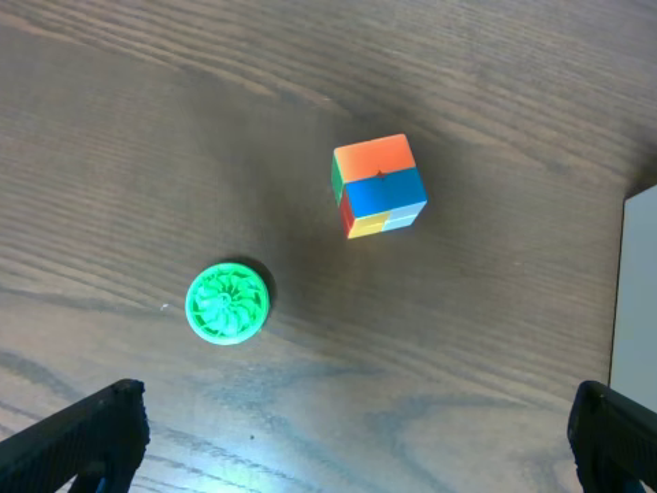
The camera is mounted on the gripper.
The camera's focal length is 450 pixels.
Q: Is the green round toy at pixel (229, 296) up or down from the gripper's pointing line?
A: In the gripper frame, pointing straight at the green round toy at pixel (229, 296) requires the gripper to move down.
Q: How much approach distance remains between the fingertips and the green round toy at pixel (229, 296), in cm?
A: Counting only the direction the gripper points, the green round toy at pixel (229, 296) is ahead of the jaw tips by 16.7 cm.
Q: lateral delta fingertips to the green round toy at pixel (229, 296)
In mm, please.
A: The horizontal offset in the image from the tool tip to the green round toy at pixel (229, 296) is 77 mm left.
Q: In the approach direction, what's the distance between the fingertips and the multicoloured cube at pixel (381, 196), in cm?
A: Projected onto the approach axis, the distance from the fingertips to the multicoloured cube at pixel (381, 196) comes to 19.5 cm.
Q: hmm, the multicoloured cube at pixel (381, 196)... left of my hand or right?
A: Relative to my fingers, the multicoloured cube at pixel (381, 196) is on my right.
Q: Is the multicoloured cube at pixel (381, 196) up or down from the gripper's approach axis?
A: In the gripper frame, the vertical direction toward the multicoloured cube at pixel (381, 196) is down.
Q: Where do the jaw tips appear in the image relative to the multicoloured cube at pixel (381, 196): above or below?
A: The jaw tips appear below the multicoloured cube at pixel (381, 196) in the image.
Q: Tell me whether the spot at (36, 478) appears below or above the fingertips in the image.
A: The spot at (36, 478) appears below the fingertips in the image.
